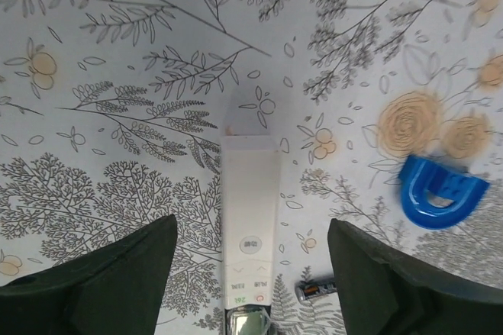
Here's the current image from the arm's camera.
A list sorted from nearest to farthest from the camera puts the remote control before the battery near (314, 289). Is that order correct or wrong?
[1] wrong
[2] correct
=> [2] correct
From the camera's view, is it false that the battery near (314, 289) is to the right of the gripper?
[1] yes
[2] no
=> [2] no
